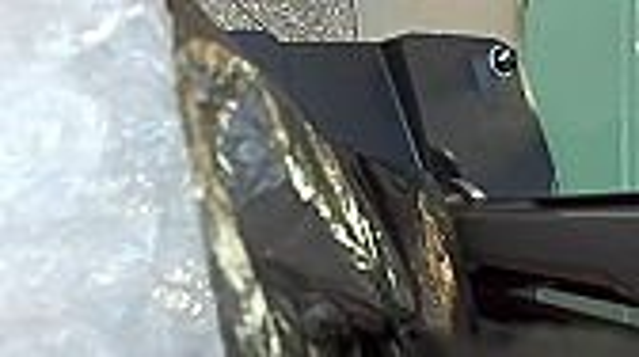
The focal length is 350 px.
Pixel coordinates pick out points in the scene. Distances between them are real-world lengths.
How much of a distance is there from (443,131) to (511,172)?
0.439 feet

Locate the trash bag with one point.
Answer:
[306,210]

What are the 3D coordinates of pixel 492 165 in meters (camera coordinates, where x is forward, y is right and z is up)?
(0.531, 0.266, 0.021)

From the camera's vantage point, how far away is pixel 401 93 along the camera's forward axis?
53.5 centimetres

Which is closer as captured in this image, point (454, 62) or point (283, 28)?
point (454, 62)

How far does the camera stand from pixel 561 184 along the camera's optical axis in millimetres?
583

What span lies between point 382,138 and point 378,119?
3.1 centimetres

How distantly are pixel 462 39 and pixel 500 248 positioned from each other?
0.46 metres

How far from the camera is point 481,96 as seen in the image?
21.67 inches

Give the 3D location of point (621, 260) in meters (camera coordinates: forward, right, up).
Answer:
(0.166, 0.145, -0.039)

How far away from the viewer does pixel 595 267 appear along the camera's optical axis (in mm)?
175

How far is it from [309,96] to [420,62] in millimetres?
180

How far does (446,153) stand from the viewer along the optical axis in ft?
1.66

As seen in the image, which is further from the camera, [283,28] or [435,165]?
[283,28]

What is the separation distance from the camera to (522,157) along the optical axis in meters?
0.55

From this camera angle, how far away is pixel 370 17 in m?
0.85

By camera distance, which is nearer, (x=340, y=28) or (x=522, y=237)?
(x=522, y=237)

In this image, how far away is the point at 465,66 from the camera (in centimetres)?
55.3
